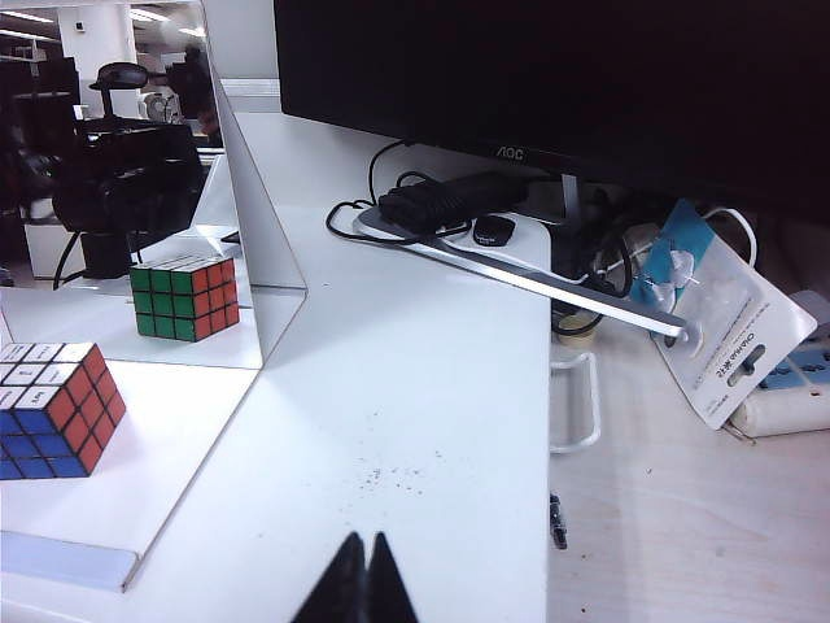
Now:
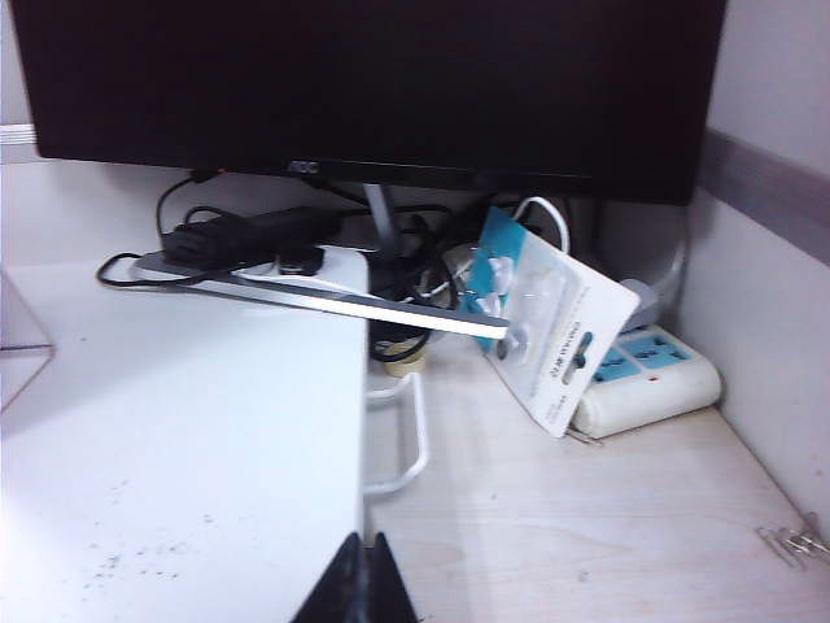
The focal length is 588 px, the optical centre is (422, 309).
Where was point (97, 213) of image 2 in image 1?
[321, 162]
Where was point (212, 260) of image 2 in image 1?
[421, 225]
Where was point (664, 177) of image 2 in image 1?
out of view
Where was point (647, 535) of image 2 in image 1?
[783, 530]
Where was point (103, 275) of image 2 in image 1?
[331, 224]
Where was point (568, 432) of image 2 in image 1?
[724, 427]
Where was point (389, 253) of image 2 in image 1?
[573, 230]
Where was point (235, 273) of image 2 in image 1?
[440, 239]
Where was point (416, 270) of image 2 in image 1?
[595, 248]
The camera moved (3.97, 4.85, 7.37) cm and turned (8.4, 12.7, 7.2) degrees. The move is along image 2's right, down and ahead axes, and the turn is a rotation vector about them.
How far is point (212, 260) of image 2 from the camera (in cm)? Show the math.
Same point in image 1: (421, 225)
Lens distortion: small
Without the rotation = (421, 225) rotated by (-8.4, -12.7, -7.2) degrees = (284, 320)
Parallax in x = 284 − 212 = 72 px
Pixels from centre = 284 − 422 = -138 px
Depth = (focal length × move right − pixels from centre × move ahead) ÷ parallax = (588 × 3.97 − (-138) × 7.37) ÷ 72 = (2334.36 − (-1017.06)) ÷ 72 = 3351.42 ÷ 72 = 46.5 cm
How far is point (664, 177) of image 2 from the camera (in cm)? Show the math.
Same point in image 1: out of view, so can't triangulate
Estimated depth ≈ 36.9 cm
